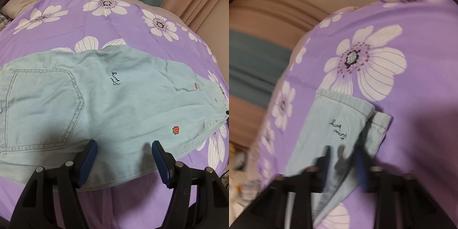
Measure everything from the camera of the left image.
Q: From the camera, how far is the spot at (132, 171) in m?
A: 0.106
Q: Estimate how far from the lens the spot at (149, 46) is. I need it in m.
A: 0.265
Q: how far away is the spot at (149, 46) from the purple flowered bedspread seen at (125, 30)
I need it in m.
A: 0.100
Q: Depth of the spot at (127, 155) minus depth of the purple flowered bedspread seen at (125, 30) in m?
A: -0.168
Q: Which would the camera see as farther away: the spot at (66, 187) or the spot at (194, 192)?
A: spot at (194, 192)
